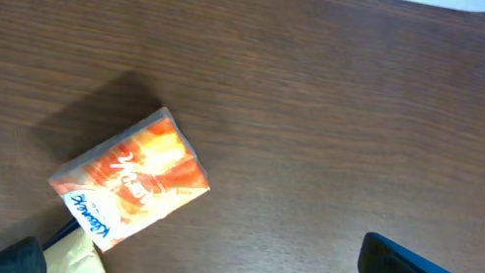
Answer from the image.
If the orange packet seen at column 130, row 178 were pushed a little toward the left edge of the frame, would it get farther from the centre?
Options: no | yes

yes

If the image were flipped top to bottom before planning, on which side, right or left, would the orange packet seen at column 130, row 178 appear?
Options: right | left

left

